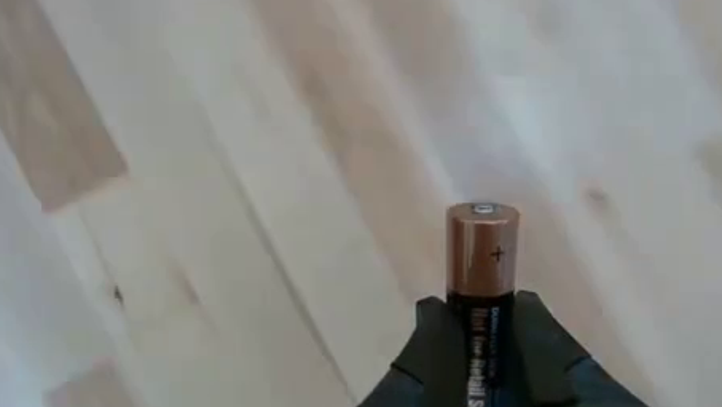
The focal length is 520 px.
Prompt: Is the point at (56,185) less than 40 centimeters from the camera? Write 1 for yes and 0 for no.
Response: 1

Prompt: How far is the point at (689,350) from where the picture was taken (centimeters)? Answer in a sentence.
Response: That's 22.4 centimeters.

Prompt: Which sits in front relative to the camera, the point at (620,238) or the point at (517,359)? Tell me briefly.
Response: The point at (517,359), it seems.

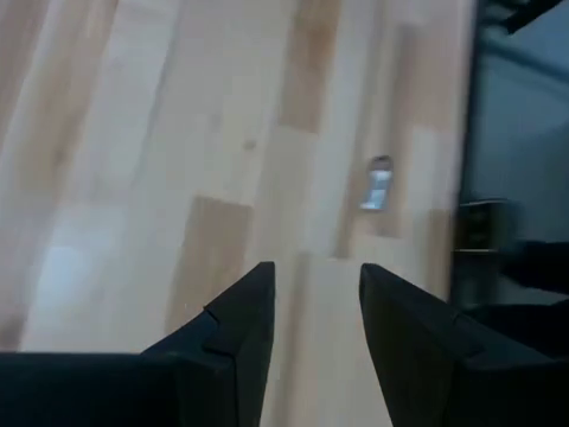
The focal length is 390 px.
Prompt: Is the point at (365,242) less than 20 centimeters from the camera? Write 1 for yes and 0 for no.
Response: 0

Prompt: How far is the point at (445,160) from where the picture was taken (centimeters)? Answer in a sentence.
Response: That's 36.3 centimeters.

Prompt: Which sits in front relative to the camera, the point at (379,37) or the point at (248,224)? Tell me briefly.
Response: The point at (248,224), it seems.

